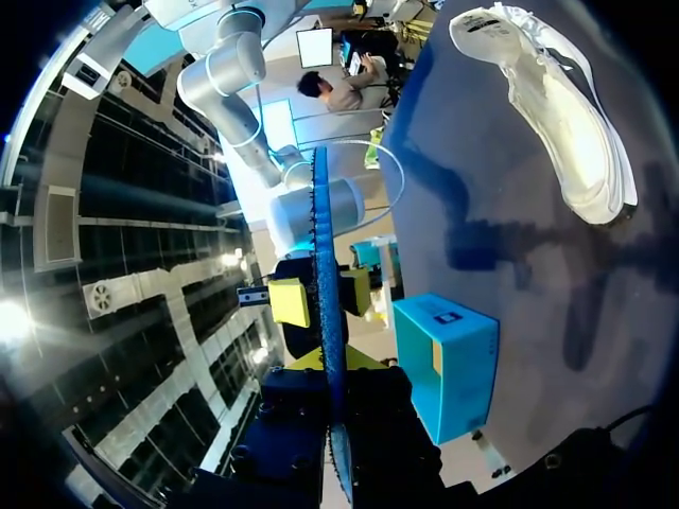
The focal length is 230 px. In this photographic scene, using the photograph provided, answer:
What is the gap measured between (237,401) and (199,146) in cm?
677.6

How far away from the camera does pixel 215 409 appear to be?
3.79m

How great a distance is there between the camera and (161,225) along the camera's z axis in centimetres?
347.7

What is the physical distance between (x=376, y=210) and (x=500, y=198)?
2076mm

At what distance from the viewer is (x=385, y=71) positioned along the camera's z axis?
1.40m

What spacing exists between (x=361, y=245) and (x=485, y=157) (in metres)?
1.52

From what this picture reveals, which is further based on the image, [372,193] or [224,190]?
[224,190]

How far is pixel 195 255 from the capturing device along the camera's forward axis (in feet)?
14.60

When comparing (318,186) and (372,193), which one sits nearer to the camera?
(318,186)

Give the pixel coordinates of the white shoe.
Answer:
(552, 118)

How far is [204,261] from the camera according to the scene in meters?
4.70

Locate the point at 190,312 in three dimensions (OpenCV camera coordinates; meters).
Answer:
(-3.163, 1.128, 3.991)

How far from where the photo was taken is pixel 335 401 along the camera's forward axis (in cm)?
7.1

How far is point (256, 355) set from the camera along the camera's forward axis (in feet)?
20.07

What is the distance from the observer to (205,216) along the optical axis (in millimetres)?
4797

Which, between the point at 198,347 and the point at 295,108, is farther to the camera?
the point at 198,347

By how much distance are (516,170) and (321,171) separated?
0.33 m

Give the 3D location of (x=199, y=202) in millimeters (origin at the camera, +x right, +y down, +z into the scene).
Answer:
(-3378, -1425, 4644)
